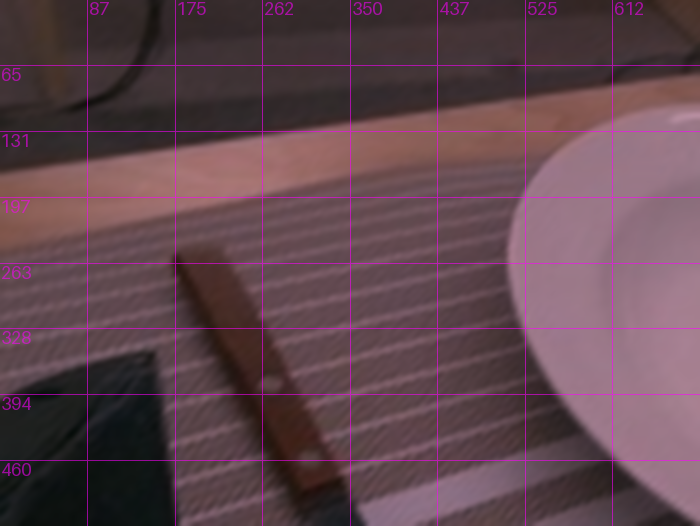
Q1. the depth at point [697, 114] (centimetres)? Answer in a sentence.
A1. From the viewpoint of this photo, point [697, 114] is 36.1 centimetres away.

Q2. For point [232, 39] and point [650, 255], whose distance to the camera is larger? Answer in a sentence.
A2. Between point [232, 39] and point [650, 255], the greater distance from the camera belongs to point [232, 39].

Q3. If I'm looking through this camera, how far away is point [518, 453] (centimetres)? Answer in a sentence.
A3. From the lens, point [518, 453] is about 28.6 centimetres away.

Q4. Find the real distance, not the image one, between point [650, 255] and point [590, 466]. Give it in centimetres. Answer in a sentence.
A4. The straight-line distance between point [650, 255] and point [590, 466] is 8.3 centimetres.

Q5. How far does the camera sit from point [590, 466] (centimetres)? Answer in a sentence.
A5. The z-distance from the camera to point [590, 466] is 28.4 centimetres.

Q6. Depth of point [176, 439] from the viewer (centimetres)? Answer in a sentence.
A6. Looking through the camera, point [176, 439] is about 28.5 centimetres away.

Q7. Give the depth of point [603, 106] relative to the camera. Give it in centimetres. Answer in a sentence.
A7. From the viewpoint of this photo, point [603, 106] is 47.0 centimetres away.

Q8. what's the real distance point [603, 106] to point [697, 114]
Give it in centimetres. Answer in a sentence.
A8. Measured point to point, point [603, 106] and point [697, 114] are 11.2 centimetres apart.

